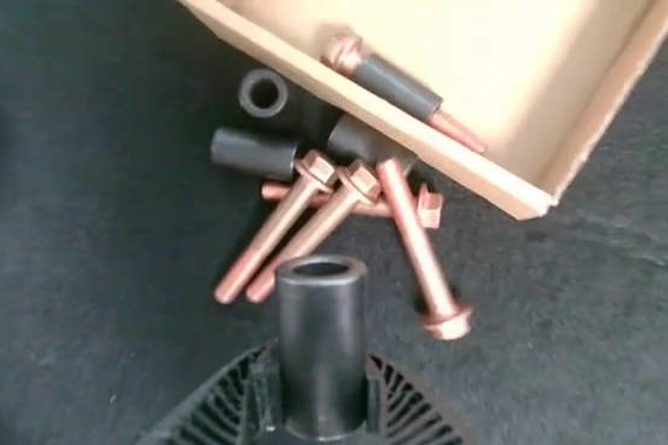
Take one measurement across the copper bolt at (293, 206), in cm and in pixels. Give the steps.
True size ~ 7.2 cm
Edges: (237, 296), (325, 157)
Apparent size = sqrt((325 - 237)**2 + (296 - 157)**2) = 165 px
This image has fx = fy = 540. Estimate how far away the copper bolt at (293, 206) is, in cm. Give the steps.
Depth = focal length * true size / apparent size = 540 * 7.2 / 165 = 23.6 cm
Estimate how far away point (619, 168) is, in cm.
22.1
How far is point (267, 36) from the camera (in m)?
0.19
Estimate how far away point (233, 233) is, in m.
0.24
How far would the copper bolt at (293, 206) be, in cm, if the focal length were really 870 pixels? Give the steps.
Depth = focal length * true size / apparent size = 870 * 7.2 / 165 = 38.0 cm
